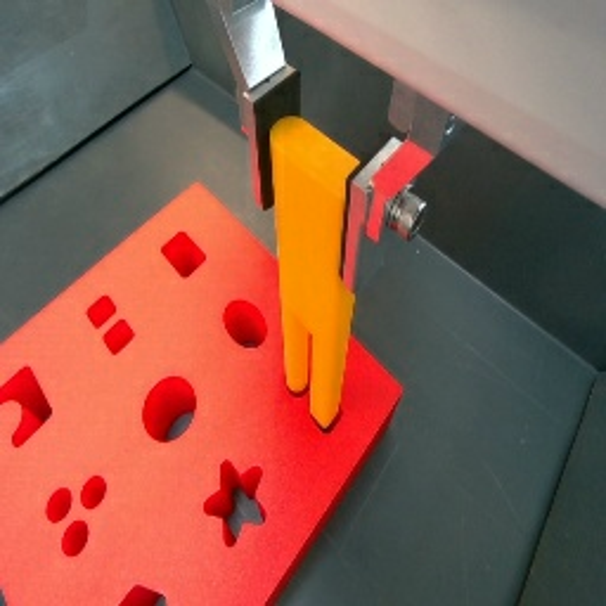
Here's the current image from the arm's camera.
* **farther from viewpoint the spot at (x=150, y=230) vs the spot at (x=34, y=420):** the spot at (x=150, y=230)
* **measured depth of the spot at (x=571, y=256):** 282 millimetres
* **the spot at (x=533, y=200) distance from the spot at (x=240, y=306):** 235 millimetres
* **depth reading for the spot at (x=195, y=488):** 223 millimetres
* **depth reading for the spot at (x=218, y=221):** 318 millimetres
* **the spot at (x=533, y=200) distance to camera:** 283 millimetres
* **sensor-to-spot at (x=240, y=306) distance:** 287 millimetres
* **the spot at (x=34, y=420) distance from the spot at (x=571, y=256):** 405 millimetres
